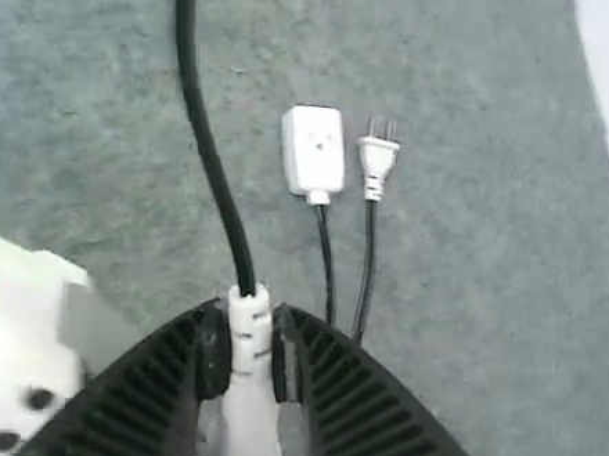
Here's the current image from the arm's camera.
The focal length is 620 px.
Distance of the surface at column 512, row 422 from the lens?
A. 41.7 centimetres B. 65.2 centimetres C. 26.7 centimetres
A. 41.7 centimetres
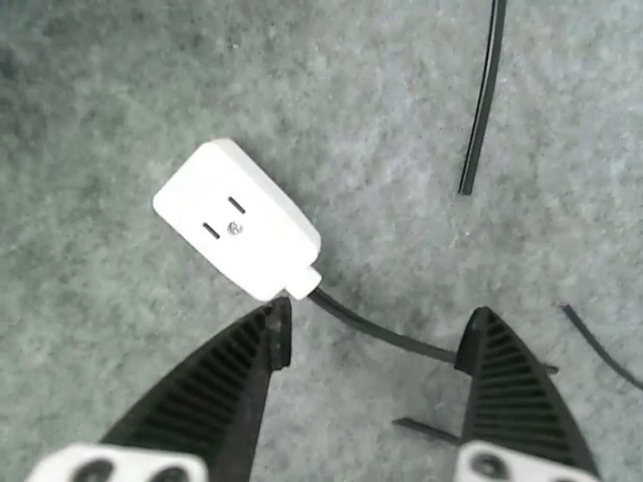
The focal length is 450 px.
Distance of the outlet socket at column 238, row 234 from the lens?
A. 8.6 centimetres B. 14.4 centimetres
B. 14.4 centimetres
